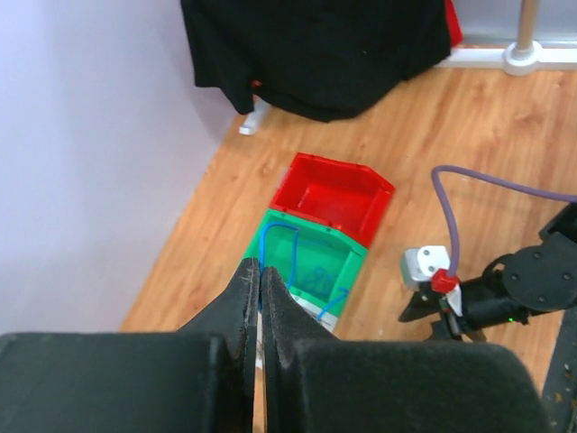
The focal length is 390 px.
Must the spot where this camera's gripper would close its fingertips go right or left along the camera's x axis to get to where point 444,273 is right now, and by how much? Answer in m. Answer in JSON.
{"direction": "right", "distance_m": 0.165}

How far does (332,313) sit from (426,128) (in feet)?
1.271

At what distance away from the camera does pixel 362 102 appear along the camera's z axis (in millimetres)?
770

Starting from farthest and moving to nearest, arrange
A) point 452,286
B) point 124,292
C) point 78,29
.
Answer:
point 124,292, point 78,29, point 452,286

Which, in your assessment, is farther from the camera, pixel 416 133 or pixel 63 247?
pixel 416 133

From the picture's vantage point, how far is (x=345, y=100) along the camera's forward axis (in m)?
0.761

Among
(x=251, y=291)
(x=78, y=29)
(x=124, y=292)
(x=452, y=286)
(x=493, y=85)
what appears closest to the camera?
(x=251, y=291)

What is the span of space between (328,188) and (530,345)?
40.0 centimetres

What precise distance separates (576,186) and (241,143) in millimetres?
622

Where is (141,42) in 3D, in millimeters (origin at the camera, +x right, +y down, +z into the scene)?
(-261, -308, 674)

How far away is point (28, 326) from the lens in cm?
62.7

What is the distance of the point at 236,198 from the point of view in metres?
0.830

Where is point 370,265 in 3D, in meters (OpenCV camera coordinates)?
(0.136, 0.083, 0.668)

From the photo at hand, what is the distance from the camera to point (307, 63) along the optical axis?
0.717m

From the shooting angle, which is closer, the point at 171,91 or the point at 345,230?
the point at 345,230

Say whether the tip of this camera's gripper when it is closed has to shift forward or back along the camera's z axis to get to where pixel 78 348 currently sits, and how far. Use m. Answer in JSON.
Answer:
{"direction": "back", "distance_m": 0.116}

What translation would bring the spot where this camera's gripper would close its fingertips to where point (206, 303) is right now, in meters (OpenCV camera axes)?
(-0.150, 0.149, 0.599)

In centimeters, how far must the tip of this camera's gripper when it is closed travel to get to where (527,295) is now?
32.9

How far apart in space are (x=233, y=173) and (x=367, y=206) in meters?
0.313

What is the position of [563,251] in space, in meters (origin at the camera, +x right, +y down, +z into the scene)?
(0.254, 0.032, 0.374)

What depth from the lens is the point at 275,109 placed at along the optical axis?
0.897 meters

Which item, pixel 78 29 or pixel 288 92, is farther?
pixel 288 92

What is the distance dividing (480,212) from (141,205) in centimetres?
61.5

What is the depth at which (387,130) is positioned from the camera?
0.769 meters

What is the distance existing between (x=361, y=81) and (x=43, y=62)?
0.538 meters

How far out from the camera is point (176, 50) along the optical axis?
2.433ft

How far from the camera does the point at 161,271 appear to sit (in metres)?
0.817
